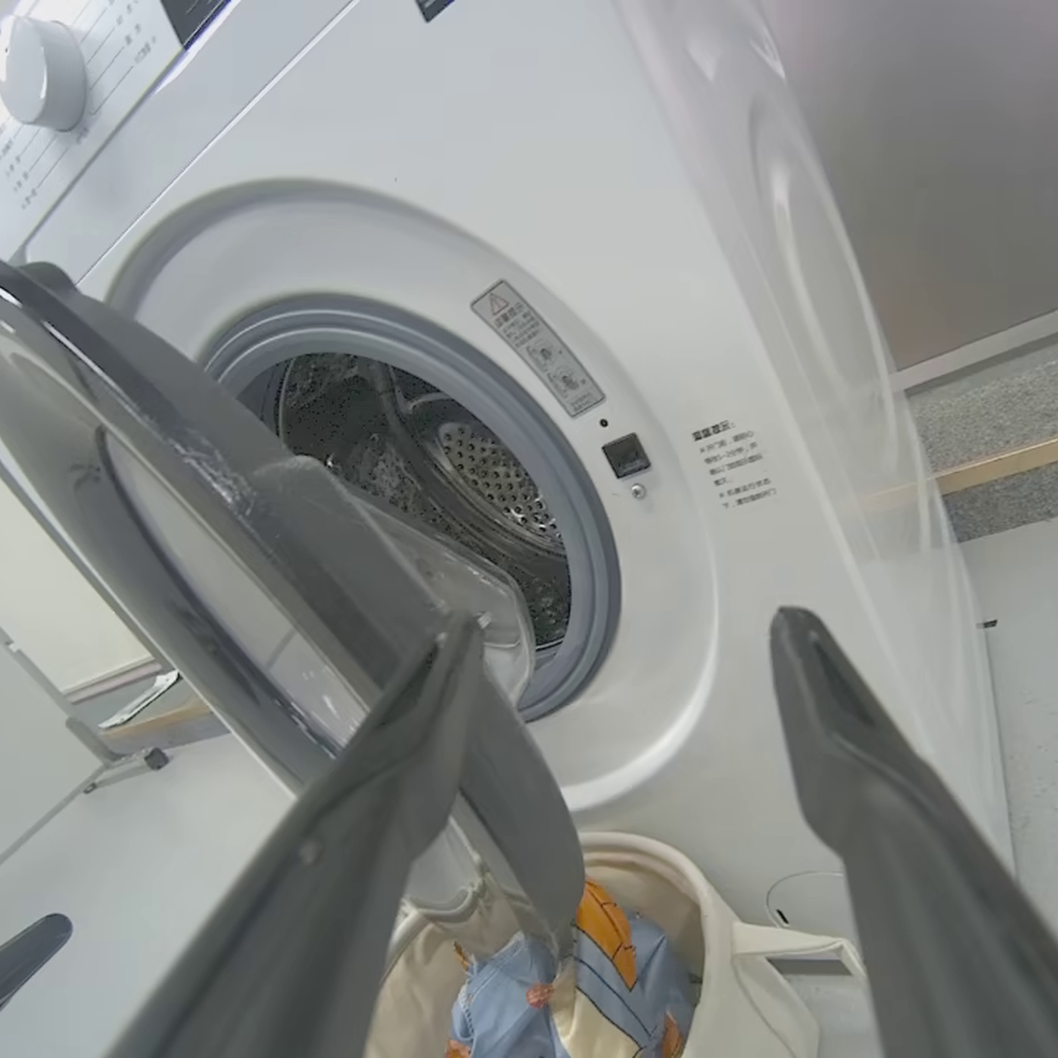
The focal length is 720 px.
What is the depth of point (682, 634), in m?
0.470
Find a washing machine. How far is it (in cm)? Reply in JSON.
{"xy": [459, 215], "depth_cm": 35.5}
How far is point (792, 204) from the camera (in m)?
0.501
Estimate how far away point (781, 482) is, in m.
0.374
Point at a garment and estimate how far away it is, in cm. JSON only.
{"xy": [595, 1008], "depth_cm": 44.6}
